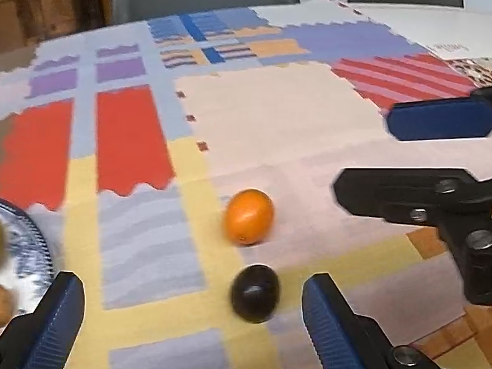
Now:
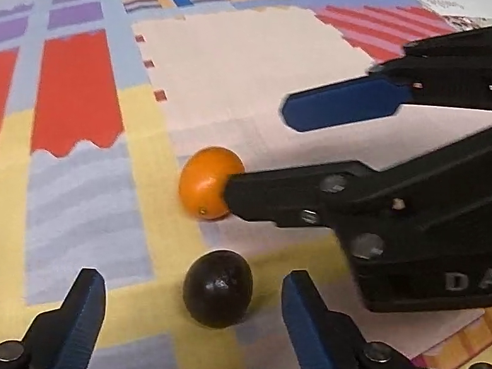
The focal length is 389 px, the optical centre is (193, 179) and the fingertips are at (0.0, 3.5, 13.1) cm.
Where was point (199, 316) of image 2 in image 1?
[241, 313]
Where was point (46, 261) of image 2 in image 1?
[120, 277]
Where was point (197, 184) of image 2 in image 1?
[237, 218]
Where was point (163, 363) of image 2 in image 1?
[214, 348]
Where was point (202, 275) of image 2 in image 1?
[242, 283]
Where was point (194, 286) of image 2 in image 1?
[236, 291]
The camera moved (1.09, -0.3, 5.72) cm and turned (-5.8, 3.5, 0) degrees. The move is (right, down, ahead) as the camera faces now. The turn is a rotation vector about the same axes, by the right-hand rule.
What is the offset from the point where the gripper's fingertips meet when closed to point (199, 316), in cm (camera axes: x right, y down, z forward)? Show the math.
Match in image 1: (241, 313)
Lens distortion: small
Without the rotation = (241, 313) rotated by (5.8, -3.5, 0) degrees = (216, 270)
Shift in y = 270 − 316 = -46 px
Pixels from centre = 270 − 179 = 91 px
Depth = (focal length × move down − pixels from centre × move ahead) ÷ shift = (389 × (-0.3) − 91 × 5.72) ÷ (-46) = (-116.7 − 520.52) ÷ (-46) = -637.22 ÷ (-46) = 13.9 cm
Right of the camera ≈ 0.2 cm
Down from the camera ≈ 5.1 cm
Offset = (right, down, depth) − fingertips = (0.2, 5.1, 13.9) − (0.0, 3.5, 13.1) = (0.2, 1.6, 0.8) cm
Between the fingers? no
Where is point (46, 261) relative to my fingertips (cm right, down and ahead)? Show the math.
Match in image 1: (120, 277)
Lens distortion: too large to triangulate
Depth by eye ≈ 17.0 cm
Right of the camera ≈ -6.9 cm
Down from the camera ≈ 3.8 cm
Offset = (right, down, depth) − fingertips = (-6.9, 3.8, 17.0) − (0.0, 3.5, 13.1) = (-6.9, 0.3, 3.9) cm
Between the fingers? no
